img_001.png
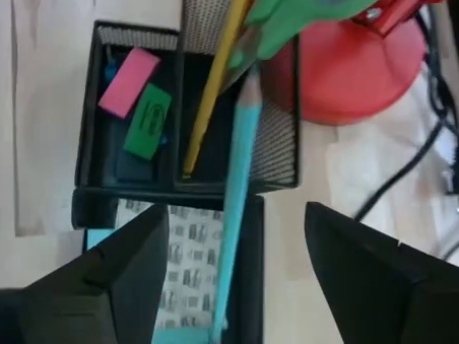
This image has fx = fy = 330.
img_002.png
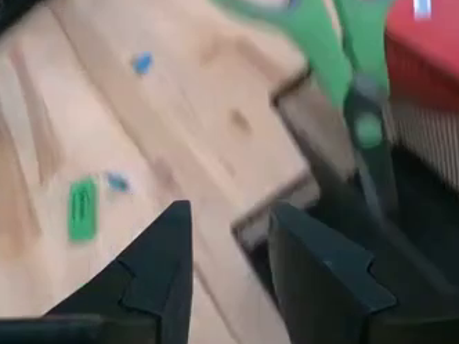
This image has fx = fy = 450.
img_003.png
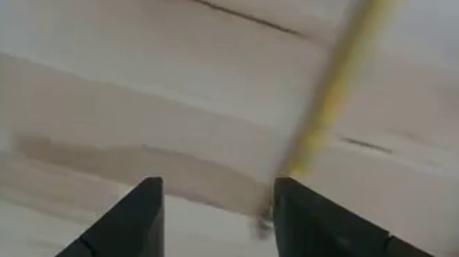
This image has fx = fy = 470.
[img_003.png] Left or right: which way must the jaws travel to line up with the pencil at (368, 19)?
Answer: right
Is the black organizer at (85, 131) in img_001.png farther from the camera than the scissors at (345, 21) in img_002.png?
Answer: yes
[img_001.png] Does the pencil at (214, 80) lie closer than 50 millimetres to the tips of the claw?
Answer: no
